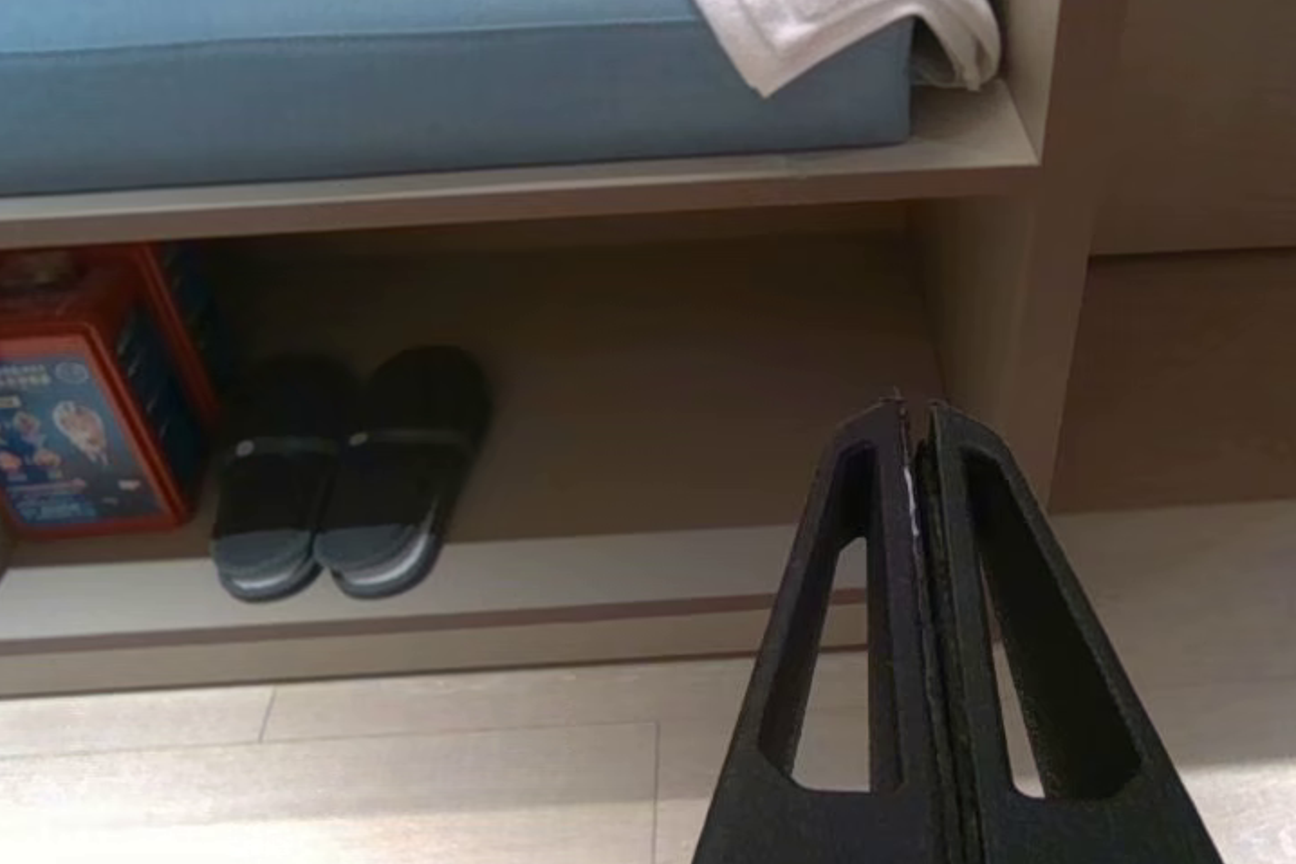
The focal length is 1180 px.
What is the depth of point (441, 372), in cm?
105.2
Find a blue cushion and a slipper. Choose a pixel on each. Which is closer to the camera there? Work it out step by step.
Blue cushion: pixel (352, 13), depth ≈ 62.5 cm
Slipper: pixel (425, 404), depth ≈ 101.6 cm
Depths: 62.5 < 101.6
Answer: blue cushion
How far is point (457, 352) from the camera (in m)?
1.077
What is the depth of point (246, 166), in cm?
65.8
